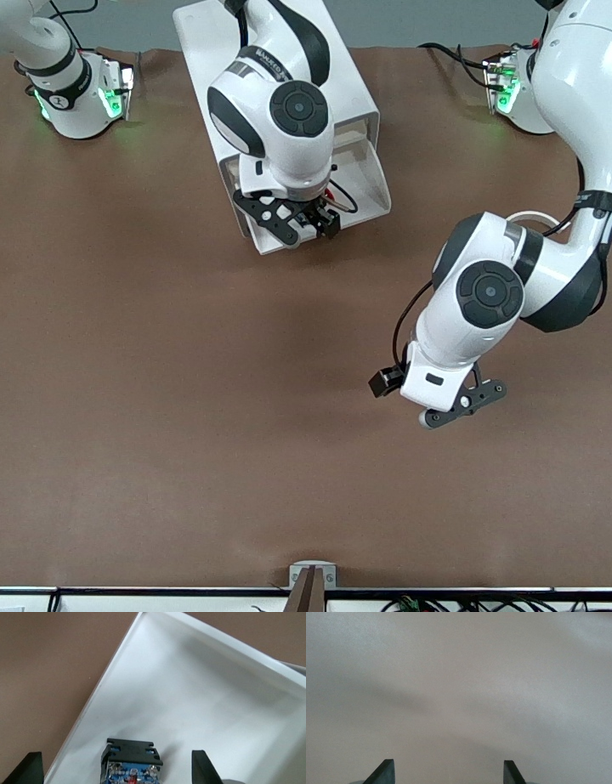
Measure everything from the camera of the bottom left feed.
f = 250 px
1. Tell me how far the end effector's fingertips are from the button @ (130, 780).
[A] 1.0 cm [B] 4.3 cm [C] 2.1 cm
C
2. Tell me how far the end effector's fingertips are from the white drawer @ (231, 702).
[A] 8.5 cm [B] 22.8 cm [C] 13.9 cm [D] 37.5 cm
A
